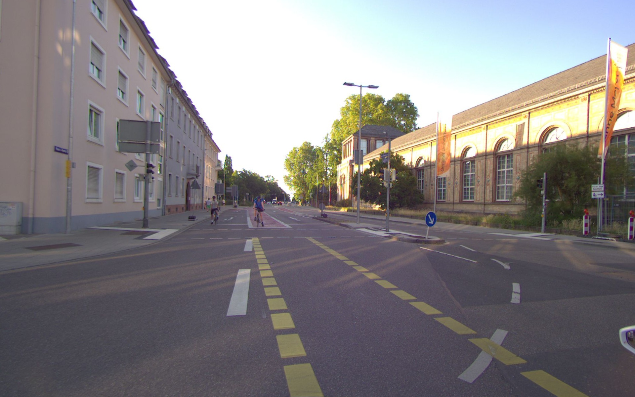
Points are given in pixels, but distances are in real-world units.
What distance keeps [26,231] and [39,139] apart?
314cm

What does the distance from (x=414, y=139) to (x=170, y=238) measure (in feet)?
129

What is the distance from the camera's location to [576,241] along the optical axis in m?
15.2

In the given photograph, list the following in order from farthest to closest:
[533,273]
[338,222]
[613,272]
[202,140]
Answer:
[202,140] → [338,222] → [613,272] → [533,273]

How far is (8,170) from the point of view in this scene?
36.9ft

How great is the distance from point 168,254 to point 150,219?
40.7ft

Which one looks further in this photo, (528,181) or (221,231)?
(528,181)

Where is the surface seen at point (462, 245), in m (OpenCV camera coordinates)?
(4.93, 1.48, 11.24)

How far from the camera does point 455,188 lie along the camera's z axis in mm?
37064

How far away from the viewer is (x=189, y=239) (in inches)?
460

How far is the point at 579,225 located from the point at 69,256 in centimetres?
2297

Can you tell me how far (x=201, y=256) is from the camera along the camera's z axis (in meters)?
8.41

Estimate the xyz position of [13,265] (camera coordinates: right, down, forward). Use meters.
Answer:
(-6.67, 1.35, 7.09)

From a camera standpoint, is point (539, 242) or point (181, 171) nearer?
point (539, 242)

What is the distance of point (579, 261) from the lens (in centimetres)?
892

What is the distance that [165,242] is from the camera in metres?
10.7

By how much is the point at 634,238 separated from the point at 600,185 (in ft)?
18.8

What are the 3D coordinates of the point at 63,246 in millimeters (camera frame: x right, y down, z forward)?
(-7314, 1243, 9285)

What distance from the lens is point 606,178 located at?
20.3 m

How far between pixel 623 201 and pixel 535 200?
4256 mm

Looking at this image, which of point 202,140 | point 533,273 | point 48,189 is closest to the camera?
point 533,273

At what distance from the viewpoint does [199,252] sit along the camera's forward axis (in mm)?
8945

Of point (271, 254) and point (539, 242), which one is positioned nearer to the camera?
point (271, 254)
